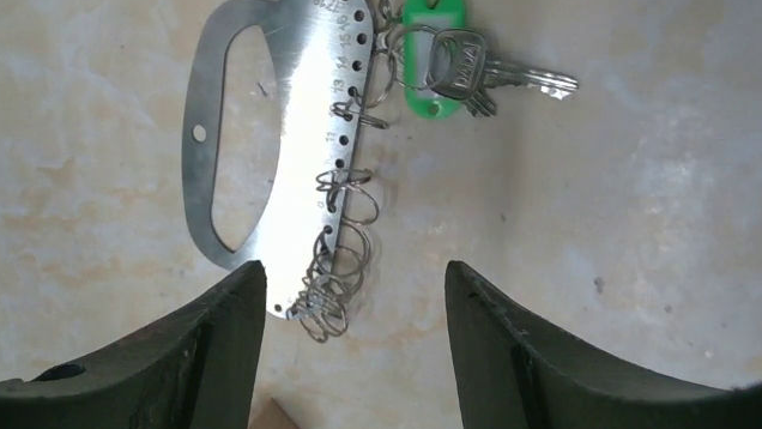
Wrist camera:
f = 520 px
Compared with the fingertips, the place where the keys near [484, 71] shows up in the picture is higher.
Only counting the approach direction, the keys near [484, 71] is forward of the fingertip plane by 3.1 in.
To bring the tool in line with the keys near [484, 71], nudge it right.
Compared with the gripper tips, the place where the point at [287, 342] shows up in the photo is lower.
